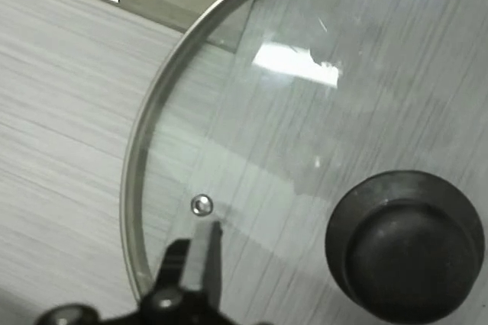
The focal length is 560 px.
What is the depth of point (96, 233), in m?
0.279
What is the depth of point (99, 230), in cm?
27.8
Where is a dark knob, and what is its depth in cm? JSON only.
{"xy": [403, 243], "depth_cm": 20.7}
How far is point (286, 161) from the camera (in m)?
0.258
